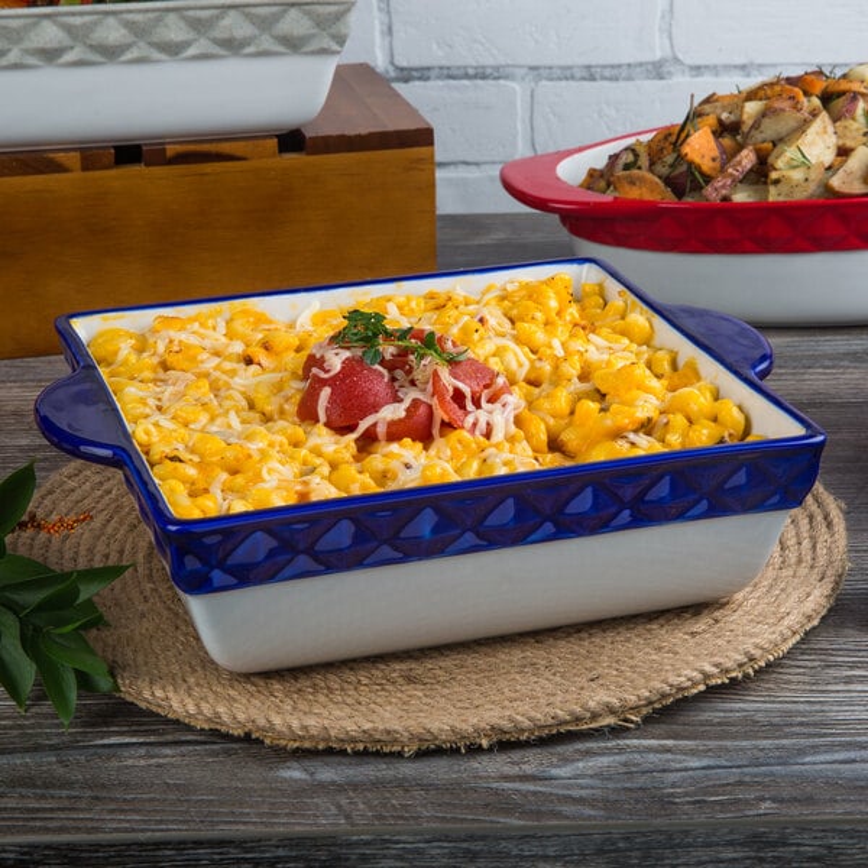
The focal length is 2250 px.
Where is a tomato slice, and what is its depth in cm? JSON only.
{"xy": [346, 394], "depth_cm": 99.4}
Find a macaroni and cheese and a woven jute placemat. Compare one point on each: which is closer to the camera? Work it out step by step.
Macaroni and cheese: pixel (512, 332), depth ≈ 109.9 cm
Woven jute placemat: pixel (436, 676), depth ≈ 95.7 cm
Compare the depths: 95.7 < 109.9
Answer: woven jute placemat
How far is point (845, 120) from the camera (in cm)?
132.6
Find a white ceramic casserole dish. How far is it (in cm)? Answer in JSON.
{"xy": [465, 525], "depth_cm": 91.4}
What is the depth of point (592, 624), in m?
0.990
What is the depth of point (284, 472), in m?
0.959
